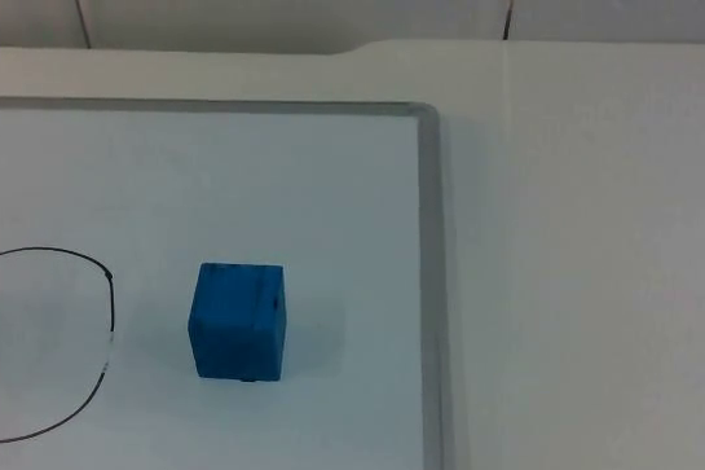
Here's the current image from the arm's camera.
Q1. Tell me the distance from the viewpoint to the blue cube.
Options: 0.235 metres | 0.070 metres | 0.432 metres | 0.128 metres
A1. 0.432 metres

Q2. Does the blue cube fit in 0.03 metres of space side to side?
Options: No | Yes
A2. No

